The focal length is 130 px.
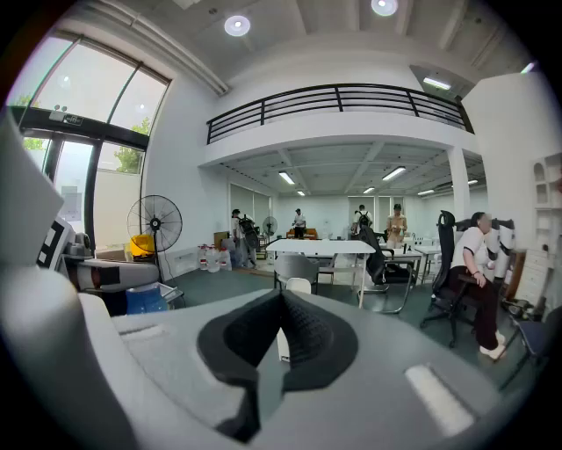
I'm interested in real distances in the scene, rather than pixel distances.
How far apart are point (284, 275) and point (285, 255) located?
0.259 m

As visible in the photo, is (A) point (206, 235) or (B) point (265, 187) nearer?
(A) point (206, 235)

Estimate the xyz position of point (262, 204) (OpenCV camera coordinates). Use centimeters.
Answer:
(-104.1, -100.9, 678.4)

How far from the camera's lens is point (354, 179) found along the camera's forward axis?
14.997 feet

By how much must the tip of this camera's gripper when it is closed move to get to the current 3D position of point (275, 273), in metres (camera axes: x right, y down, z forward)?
(-0.075, 0.531, 1.400)

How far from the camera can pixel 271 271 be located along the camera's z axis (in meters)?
3.331

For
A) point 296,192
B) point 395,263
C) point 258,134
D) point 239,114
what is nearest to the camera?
point 395,263

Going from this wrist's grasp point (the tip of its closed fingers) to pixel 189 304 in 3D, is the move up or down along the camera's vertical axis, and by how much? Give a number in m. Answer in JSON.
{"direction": "down", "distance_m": 1.062}

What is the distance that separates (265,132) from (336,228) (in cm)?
519.4

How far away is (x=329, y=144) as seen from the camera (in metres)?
2.640

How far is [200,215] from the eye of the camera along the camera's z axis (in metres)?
3.044

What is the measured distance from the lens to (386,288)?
1566 millimetres

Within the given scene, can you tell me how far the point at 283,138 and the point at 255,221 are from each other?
177.47 inches

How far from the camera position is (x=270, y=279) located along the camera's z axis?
234.9cm

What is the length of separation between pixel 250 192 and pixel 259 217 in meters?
1.379

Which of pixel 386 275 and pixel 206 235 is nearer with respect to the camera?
pixel 386 275

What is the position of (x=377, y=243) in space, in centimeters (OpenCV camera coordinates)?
(95.6, 19.3, 117.5)

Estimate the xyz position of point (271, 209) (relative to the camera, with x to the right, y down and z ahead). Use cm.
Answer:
(-55.4, -75.2, 696.4)

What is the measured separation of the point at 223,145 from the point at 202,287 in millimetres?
2883

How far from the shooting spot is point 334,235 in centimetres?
608.2

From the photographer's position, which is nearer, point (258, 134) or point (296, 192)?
point (258, 134)

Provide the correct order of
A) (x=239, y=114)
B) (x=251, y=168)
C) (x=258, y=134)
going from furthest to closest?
(x=251, y=168) → (x=239, y=114) → (x=258, y=134)

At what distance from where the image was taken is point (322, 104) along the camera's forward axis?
81.13 inches

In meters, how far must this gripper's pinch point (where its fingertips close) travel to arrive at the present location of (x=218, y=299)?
2.086

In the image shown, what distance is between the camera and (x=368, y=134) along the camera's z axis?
5.575 ft

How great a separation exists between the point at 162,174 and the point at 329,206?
6121mm

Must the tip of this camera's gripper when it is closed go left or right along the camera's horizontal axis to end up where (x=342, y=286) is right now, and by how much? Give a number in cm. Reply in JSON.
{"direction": "right", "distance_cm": 99.9}
